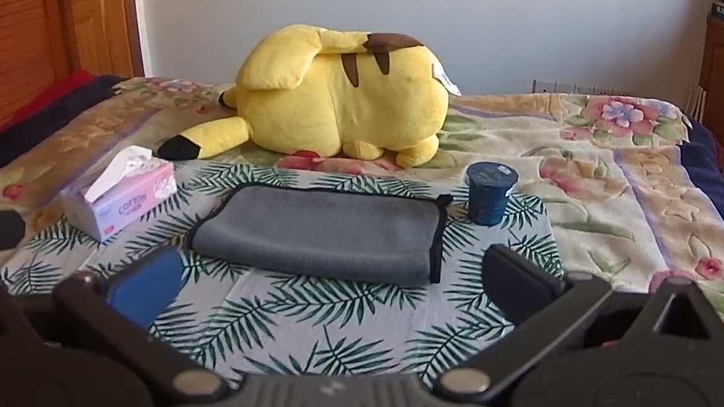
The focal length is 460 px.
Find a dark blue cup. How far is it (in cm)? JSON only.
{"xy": [490, 180], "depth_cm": 55.4}
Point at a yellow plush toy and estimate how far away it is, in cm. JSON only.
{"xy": [325, 92], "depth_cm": 78.8}
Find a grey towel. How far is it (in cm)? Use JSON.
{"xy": [292, 231], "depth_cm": 55.3}
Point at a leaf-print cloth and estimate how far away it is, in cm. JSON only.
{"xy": [240, 319], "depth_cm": 42.8}
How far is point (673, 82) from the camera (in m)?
1.484
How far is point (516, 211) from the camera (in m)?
0.601
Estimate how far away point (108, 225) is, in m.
0.543
